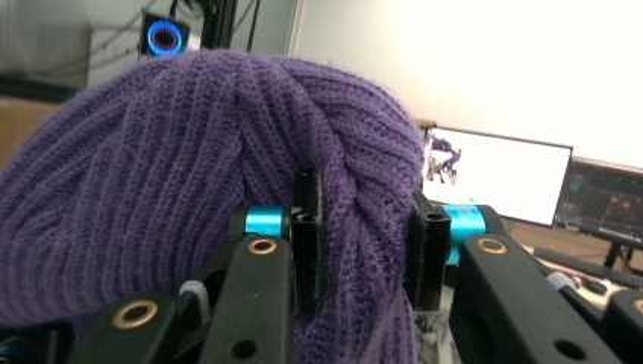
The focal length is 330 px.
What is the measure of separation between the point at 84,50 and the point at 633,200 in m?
3.089

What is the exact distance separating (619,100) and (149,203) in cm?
316.4

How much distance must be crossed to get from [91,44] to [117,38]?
0.529ft

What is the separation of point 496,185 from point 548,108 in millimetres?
1500

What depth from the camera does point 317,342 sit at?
81mm

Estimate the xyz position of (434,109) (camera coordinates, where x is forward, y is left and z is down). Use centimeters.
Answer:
(291.6, -100.1, -63.2)

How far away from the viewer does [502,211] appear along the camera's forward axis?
1.509m

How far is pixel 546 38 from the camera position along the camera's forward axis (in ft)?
8.272

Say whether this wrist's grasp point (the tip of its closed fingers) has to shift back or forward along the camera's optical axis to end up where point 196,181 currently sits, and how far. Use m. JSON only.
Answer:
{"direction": "back", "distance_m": 0.030}

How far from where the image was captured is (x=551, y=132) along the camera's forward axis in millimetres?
2517

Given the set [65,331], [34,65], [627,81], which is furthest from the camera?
[627,81]

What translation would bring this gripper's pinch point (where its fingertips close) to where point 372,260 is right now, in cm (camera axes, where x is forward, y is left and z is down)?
(-3.5, -0.3, 1.2)

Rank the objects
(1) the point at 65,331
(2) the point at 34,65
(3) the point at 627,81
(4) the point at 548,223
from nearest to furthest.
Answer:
(1) the point at 65,331
(4) the point at 548,223
(2) the point at 34,65
(3) the point at 627,81

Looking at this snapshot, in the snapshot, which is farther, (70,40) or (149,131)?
(70,40)

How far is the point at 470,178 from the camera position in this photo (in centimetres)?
154.8

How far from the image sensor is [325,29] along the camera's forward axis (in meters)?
3.421

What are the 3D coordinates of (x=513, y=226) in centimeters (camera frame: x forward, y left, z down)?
(220.8, -129.2, 30.7)

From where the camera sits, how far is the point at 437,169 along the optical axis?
62.96 inches

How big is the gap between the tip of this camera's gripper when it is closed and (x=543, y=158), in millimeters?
1647

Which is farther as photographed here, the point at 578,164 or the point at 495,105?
the point at 495,105

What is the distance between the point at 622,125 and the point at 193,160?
10.296 ft

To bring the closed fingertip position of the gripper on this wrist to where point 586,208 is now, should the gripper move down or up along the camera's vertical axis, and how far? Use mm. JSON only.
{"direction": "down", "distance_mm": 116}

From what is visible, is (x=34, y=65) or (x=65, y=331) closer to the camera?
(x=65, y=331)

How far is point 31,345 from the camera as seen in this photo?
0.169 metres

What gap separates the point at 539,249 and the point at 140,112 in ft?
6.360

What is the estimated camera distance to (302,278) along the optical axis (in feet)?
0.261

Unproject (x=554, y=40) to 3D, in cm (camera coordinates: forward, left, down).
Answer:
(249.8, -177.9, -107.8)
